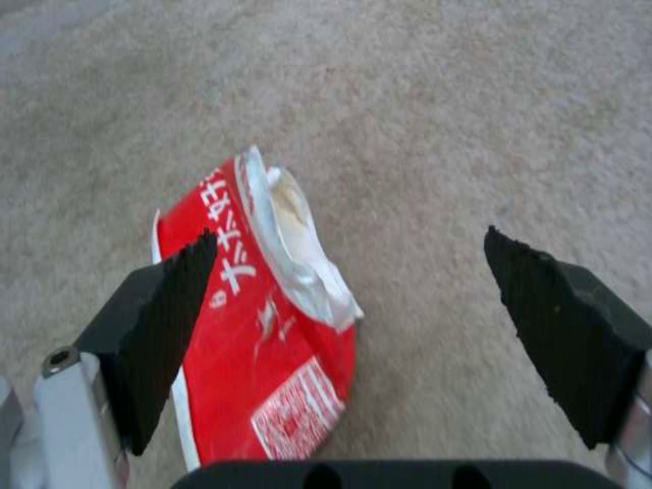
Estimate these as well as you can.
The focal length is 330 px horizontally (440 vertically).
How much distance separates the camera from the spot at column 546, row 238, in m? Approx. 0.213 m.
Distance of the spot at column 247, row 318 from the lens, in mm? Approx. 175 mm.
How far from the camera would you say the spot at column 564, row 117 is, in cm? Approx. 26.6 cm.
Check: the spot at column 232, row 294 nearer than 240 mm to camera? Yes.
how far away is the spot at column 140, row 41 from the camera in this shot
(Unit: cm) Approx. 37.4 cm.
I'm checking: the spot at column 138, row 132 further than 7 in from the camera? Yes.
